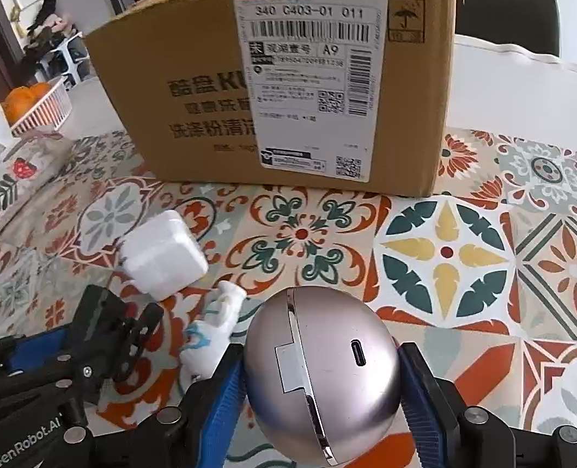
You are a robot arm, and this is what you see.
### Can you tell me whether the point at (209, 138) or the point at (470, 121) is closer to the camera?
The point at (209, 138).

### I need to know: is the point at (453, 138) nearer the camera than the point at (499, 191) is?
No.

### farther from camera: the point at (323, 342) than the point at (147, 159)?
No.

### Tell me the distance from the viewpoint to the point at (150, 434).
About 65 mm.

